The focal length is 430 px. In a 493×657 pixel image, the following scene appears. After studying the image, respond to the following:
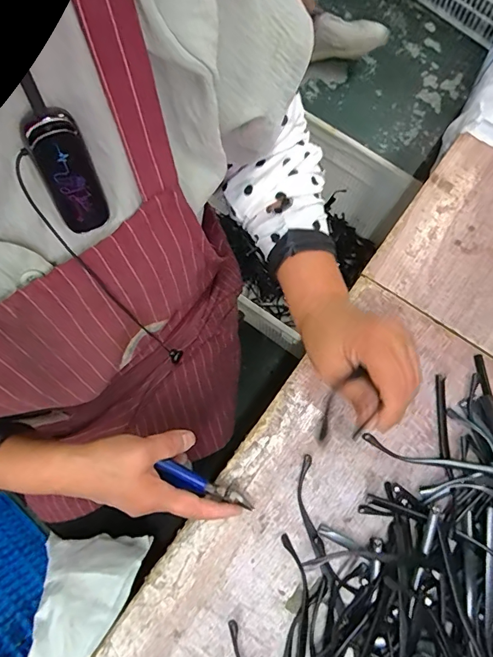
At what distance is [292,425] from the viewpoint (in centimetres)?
40.1

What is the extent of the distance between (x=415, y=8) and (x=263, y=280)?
3.453 feet

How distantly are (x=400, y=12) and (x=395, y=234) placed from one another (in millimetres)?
1358

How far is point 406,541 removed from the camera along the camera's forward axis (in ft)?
1.186

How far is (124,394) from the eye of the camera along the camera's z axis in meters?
0.483

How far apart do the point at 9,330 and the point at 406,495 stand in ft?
1.091

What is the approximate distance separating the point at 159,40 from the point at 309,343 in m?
0.217

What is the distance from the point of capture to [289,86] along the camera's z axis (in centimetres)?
33.1

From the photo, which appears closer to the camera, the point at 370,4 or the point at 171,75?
the point at 171,75

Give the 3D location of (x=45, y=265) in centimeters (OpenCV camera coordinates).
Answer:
(-11.4, -3.6, 24.5)

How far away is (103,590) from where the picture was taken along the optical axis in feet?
1.353

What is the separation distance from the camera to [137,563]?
428 millimetres

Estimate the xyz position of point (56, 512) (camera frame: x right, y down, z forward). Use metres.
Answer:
(-0.227, 0.220, 0.513)

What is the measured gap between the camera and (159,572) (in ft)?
1.247

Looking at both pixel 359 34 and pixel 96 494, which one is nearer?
pixel 96 494

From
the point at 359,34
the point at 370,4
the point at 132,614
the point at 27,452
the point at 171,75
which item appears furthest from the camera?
the point at 370,4

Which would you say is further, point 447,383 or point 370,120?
point 370,120

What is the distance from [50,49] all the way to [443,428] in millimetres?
398

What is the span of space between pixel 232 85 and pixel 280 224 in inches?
5.19

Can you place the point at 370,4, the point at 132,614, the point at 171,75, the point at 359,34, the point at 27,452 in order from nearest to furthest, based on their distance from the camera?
the point at 171,75
the point at 27,452
the point at 132,614
the point at 359,34
the point at 370,4

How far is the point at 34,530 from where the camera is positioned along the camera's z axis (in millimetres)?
1066

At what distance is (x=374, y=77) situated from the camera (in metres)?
1.346

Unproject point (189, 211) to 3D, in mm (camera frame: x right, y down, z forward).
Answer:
(-37, -76, 279)
